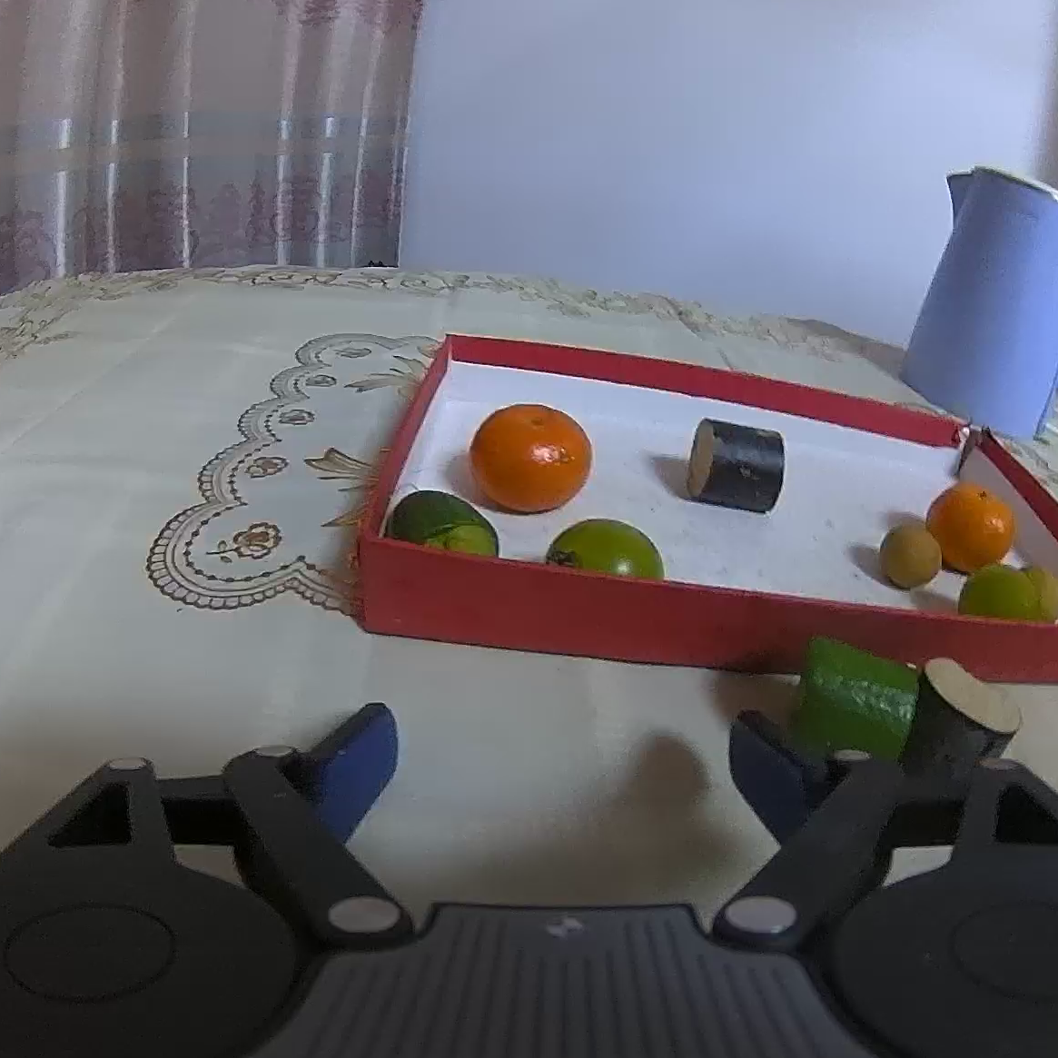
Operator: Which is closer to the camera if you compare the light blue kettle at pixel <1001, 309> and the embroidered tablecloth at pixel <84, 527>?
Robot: embroidered tablecloth
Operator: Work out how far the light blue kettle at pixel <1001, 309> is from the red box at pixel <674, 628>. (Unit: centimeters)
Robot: 49.6
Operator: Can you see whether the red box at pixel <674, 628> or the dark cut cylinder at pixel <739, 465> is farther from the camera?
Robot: dark cut cylinder
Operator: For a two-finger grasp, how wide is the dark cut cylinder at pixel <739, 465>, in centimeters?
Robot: 4.1
